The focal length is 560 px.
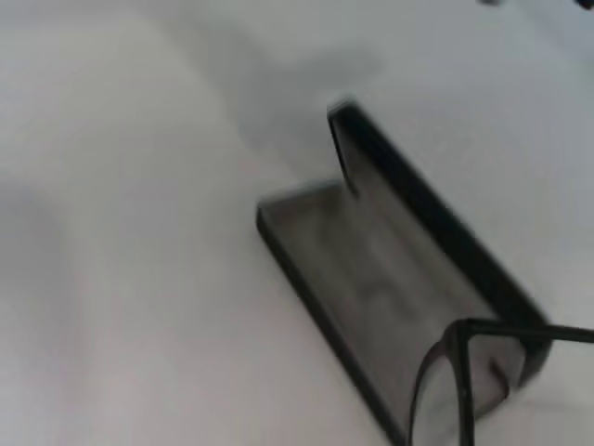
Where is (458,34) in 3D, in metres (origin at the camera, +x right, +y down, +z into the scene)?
(0.129, -0.157, 0.470)

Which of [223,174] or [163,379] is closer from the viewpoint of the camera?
[163,379]

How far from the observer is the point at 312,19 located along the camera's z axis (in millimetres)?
444

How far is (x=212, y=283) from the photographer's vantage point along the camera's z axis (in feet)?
0.928

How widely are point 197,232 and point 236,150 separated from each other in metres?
0.068

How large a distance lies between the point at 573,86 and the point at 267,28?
24.9cm

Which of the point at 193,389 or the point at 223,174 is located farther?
the point at 223,174

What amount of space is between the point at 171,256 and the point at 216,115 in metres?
0.112

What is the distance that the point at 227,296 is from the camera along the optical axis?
0.919ft

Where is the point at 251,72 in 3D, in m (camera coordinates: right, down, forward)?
(-0.036, -0.105, 0.391)

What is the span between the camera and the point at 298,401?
255 millimetres

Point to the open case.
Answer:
(380, 269)

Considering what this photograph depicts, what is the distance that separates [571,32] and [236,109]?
0.333 meters

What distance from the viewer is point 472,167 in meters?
0.376

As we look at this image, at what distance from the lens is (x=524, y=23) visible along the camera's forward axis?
1.646 ft

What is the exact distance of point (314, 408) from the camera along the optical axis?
0.255 meters

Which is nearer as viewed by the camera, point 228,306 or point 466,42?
point 228,306

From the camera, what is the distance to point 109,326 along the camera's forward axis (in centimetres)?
25.9
